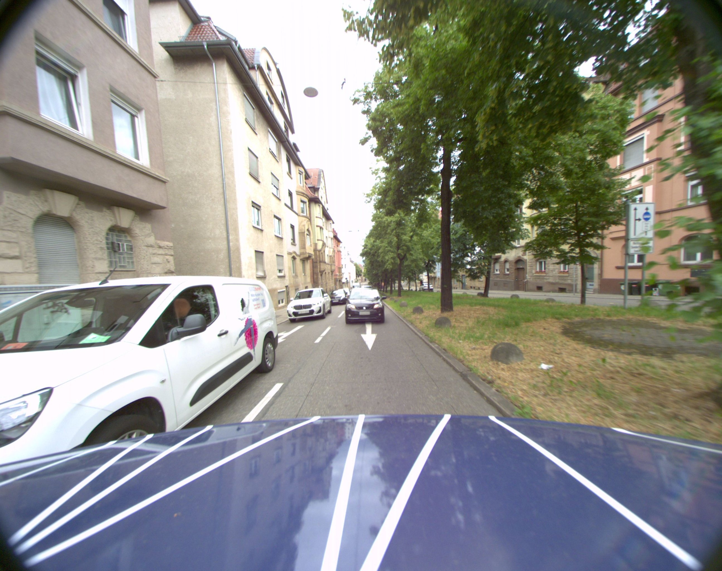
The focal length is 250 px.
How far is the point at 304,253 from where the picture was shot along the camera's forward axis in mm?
26878

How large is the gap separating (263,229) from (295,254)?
7481mm

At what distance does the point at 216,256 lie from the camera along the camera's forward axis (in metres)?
14.6

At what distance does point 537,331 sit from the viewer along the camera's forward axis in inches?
252

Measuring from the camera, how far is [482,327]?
6.96m

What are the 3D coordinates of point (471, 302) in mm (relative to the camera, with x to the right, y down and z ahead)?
(6406, 823, 14871)

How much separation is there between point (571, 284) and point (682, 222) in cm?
2566

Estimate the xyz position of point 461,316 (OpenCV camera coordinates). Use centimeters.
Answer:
(370, 104, 942)

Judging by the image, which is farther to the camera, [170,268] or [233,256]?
[233,256]

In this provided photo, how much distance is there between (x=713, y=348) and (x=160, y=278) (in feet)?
38.0

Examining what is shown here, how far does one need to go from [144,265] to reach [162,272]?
0.67 metres

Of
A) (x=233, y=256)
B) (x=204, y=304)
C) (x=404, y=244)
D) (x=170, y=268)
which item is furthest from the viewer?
(x=404, y=244)

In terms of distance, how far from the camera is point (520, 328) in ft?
20.6

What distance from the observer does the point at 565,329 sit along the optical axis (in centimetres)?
640

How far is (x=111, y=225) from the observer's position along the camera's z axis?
22.9 ft

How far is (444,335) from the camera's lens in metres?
6.88

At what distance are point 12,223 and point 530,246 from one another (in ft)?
47.9

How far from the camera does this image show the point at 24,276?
5.18 meters

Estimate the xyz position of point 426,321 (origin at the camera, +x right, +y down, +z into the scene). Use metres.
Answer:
(2.37, 1.25, 9.46)

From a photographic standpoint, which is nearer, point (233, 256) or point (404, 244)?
point (233, 256)

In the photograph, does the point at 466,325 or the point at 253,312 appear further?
the point at 466,325

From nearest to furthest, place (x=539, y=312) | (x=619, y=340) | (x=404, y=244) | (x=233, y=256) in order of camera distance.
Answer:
1. (x=619, y=340)
2. (x=539, y=312)
3. (x=233, y=256)
4. (x=404, y=244)

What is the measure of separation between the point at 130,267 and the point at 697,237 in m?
11.3
